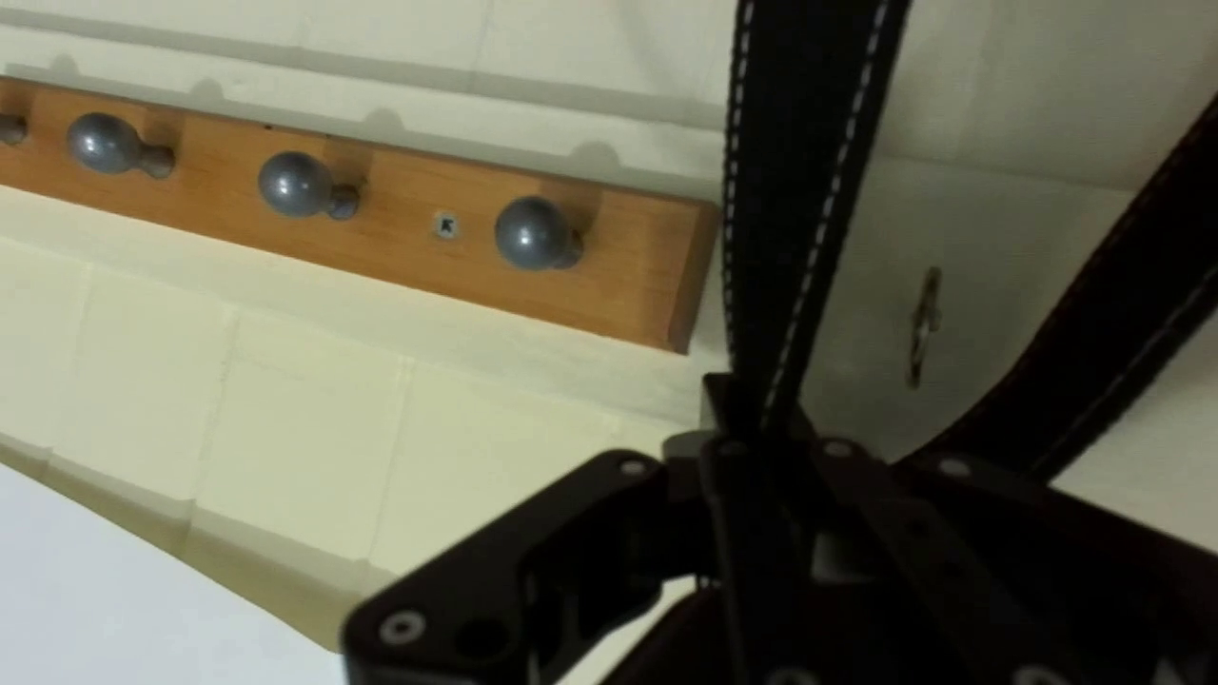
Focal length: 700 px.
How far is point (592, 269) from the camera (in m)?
0.20
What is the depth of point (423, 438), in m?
0.25
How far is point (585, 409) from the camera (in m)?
0.23
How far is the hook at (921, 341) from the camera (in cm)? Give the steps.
True span ≈ 3.2 cm
Endpoints: (912, 388), (936, 267)
Apparent span = √((936 − 912)² + (388 − 267)²) = 123 px
Distance from the camera = focal length × true span ÷ apparent span = 700 × 3.2 ÷ 123 = 18.2 cm
